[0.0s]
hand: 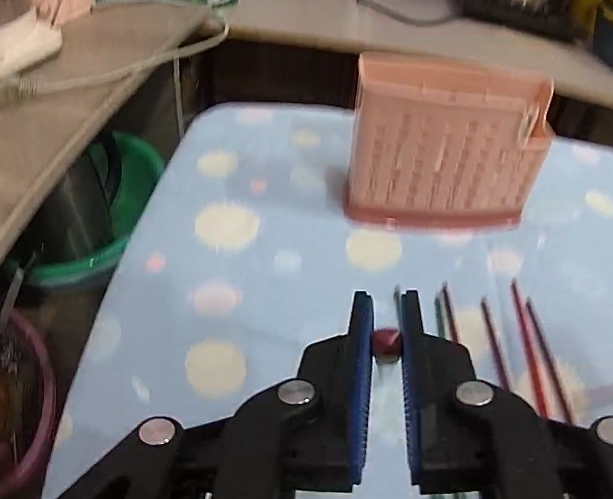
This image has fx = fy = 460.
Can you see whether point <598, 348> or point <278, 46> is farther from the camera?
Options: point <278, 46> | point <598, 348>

point <278, 46>

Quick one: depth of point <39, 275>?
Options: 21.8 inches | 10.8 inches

21.8 inches

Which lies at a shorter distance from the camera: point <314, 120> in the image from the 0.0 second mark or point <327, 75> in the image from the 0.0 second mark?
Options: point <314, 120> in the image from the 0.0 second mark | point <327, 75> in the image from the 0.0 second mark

point <314, 120> in the image from the 0.0 second mark

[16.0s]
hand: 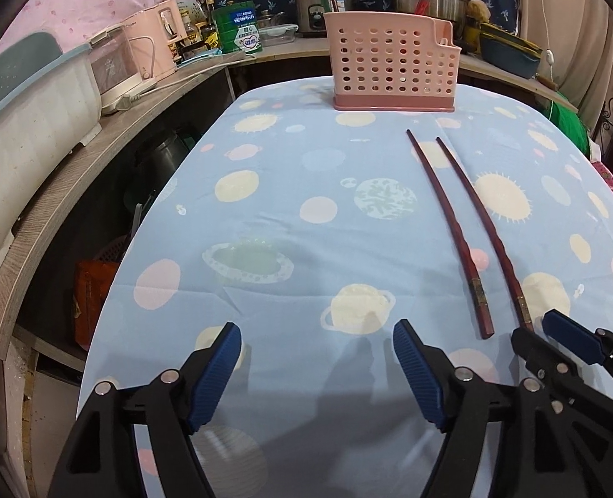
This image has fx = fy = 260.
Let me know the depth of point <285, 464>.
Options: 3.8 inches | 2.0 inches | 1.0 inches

3.8 inches

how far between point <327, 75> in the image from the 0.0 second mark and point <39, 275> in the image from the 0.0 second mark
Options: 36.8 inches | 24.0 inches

24.0 inches

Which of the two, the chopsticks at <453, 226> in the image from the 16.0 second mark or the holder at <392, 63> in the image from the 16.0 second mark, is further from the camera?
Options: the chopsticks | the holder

the holder

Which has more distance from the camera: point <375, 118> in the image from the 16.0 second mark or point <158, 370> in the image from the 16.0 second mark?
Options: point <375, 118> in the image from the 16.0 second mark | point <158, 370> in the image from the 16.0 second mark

point <375, 118> in the image from the 16.0 second mark

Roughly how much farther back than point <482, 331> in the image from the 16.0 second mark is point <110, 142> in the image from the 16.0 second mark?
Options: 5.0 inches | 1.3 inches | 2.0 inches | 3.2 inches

5.0 inches

